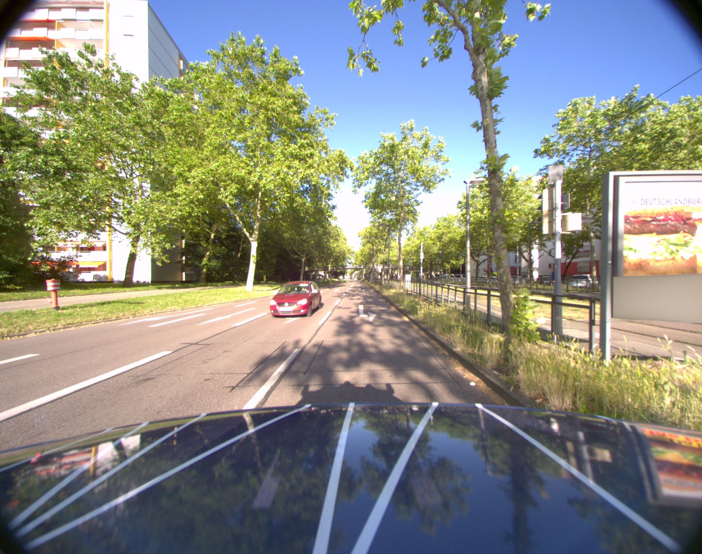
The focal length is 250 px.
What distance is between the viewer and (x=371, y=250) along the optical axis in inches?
2141

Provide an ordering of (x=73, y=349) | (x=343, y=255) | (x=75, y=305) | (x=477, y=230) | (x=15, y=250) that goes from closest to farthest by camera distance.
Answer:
1. (x=73, y=349)
2. (x=75, y=305)
3. (x=15, y=250)
4. (x=477, y=230)
5. (x=343, y=255)

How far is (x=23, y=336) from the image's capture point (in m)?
7.50

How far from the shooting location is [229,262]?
37529mm

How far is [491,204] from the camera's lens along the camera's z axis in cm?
431

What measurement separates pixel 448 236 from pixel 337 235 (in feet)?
61.4

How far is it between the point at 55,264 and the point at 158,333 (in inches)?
674

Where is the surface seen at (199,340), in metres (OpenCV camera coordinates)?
(-4.48, 1.77, 7.21)

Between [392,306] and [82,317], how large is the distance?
13.0 metres

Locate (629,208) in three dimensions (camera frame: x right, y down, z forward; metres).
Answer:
(3.50, -0.91, 3.12)

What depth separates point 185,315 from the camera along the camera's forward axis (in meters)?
12.1

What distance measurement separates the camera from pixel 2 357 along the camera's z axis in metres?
5.85

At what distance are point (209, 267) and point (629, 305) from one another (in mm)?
38677

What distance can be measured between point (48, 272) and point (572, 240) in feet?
82.1

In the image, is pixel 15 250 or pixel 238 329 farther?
pixel 15 250

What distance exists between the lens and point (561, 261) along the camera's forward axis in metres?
5.46

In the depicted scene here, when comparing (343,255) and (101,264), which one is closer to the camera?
(101,264)

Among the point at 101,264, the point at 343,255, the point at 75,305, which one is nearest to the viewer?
the point at 75,305

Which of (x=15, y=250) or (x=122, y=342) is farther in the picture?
(x=15, y=250)

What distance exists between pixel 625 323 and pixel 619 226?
1.25 m

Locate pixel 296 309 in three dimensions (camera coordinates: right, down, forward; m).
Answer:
(-2.16, 1.14, 9.50)

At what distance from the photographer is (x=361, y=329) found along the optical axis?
797 cm

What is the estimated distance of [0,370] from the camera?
502cm
